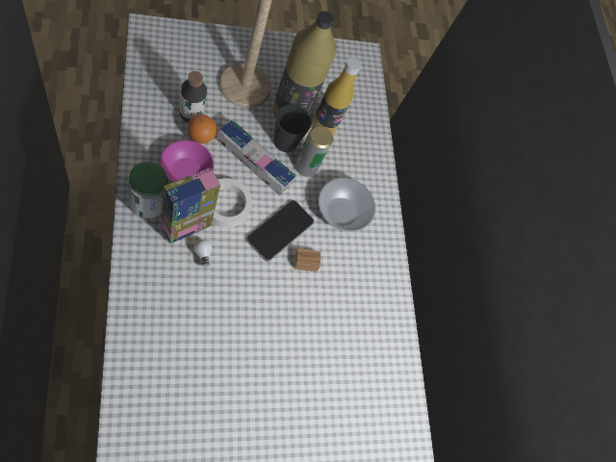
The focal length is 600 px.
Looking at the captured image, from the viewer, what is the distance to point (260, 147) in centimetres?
129.6

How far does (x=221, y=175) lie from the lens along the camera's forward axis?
1289 millimetres

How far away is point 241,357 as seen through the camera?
45.14 inches

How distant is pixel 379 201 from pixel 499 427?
0.541 metres

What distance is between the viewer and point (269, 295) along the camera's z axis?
1.208 m

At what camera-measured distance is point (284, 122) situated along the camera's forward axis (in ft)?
4.390

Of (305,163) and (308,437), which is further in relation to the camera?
(305,163)

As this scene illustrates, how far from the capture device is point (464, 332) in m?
1.391

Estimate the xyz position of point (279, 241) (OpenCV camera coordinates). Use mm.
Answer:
(-59, 21, 1252)

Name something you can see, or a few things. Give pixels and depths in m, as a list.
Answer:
- bottle [307,64]: 1.182 m
- box [255,157]: 1.284 m
- jar [146,189]: 1.114 m

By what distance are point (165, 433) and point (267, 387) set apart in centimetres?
20.1

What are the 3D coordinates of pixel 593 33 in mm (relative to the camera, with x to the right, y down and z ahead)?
(481, -333, 1008)

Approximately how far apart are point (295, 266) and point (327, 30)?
0.466 meters

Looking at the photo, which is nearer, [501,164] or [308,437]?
[308,437]

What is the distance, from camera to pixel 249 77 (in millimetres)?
1344

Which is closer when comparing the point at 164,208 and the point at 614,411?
the point at 614,411

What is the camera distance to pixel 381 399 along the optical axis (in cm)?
117.9

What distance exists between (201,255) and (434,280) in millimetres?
658
